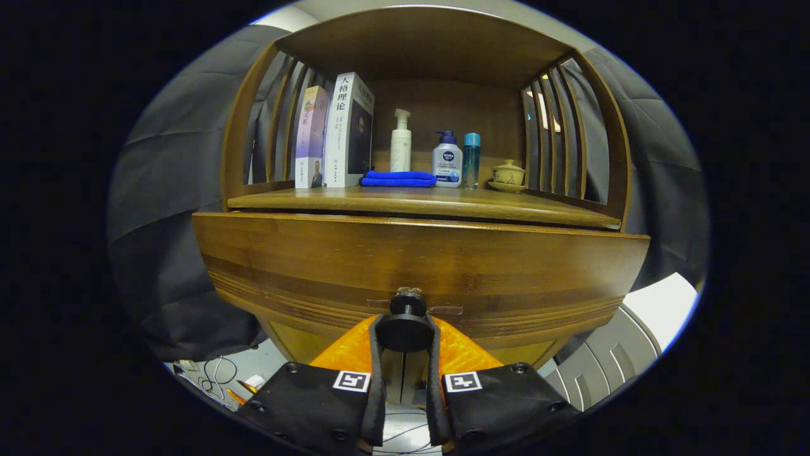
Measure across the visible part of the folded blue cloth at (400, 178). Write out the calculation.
Physical size ≈ 13.7 cm
Edges: (361, 178), (437, 179)
Size in pixels = √((437 − 361)² + (179 − 178)²) = 76 px
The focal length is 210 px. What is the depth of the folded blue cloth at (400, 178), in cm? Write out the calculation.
Depth = focal length × physical size ÷ size in pixels = 210 × 13.7 ÷ 76 = 37.9 cm
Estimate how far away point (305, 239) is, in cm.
17.0
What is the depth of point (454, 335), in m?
0.112
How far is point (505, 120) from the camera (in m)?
0.445
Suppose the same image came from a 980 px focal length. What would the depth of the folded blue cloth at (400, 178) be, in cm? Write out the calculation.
Depth = focal length × physical size ÷ size in pixels = 980 × 13.7 ÷ 76 = 176.7 cm
